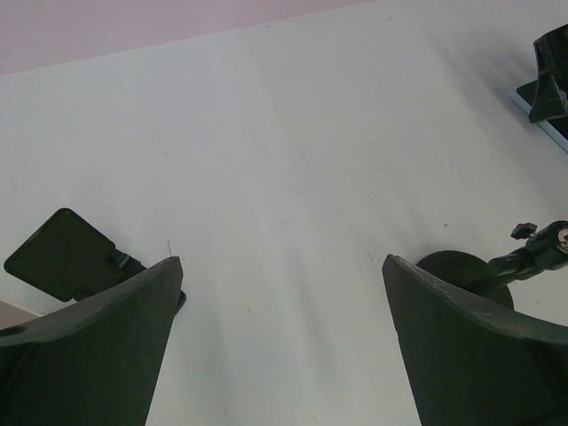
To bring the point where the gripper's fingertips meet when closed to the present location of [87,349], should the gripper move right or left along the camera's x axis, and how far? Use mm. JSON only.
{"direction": "left", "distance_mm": 45}

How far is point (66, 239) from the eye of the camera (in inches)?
12.08

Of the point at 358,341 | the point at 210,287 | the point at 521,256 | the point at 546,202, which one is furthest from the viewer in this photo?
the point at 546,202

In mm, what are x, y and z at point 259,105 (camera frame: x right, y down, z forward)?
(-41, -166, 521)

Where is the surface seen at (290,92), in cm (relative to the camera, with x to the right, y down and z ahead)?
(0.5, -18.9, 53.1)

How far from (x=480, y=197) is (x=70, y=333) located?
47.0 centimetres

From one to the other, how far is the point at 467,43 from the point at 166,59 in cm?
50.1

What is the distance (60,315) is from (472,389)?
10.1 centimetres

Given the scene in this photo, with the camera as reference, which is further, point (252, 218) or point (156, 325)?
point (252, 218)

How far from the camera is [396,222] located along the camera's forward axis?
0.43m

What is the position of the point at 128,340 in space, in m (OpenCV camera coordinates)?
(-0.046, 0.036, 0.100)

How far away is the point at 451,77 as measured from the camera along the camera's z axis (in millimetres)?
536

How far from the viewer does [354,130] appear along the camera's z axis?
1.620 feet

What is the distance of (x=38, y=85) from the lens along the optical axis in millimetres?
552

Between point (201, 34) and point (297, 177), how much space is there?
33.5 cm

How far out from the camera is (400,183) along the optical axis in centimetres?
45.2

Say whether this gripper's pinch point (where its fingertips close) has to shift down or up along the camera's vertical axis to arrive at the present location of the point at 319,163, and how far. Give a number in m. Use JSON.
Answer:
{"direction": "up", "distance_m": 0.088}

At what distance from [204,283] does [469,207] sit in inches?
13.27

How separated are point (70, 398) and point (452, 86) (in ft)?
1.95

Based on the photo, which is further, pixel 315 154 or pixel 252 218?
pixel 315 154

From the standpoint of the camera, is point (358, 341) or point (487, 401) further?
point (358, 341)

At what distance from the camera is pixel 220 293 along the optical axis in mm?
392

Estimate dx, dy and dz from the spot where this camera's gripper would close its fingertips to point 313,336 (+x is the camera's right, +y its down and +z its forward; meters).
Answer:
(0.030, 0.111, 0.218)

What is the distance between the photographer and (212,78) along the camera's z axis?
0.55m

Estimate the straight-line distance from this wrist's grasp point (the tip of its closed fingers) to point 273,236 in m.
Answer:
0.27

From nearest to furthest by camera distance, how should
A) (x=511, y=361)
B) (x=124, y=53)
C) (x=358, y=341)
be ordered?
(x=511, y=361)
(x=358, y=341)
(x=124, y=53)

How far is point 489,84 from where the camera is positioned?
527mm
